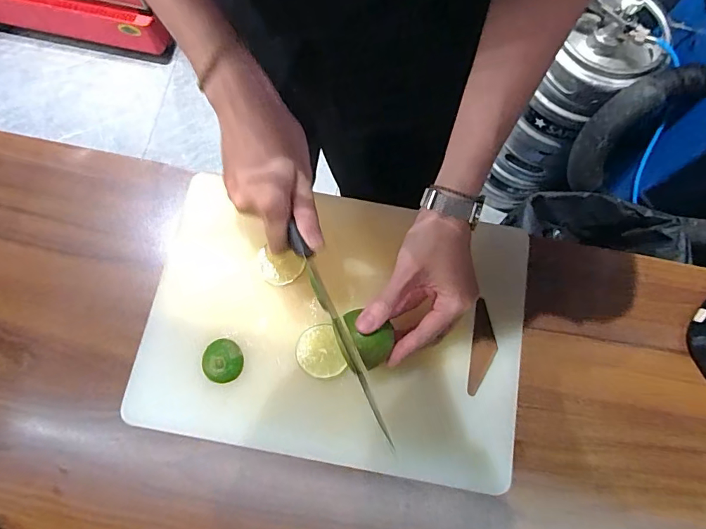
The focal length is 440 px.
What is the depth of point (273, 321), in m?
0.407
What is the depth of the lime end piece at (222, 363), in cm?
39.8
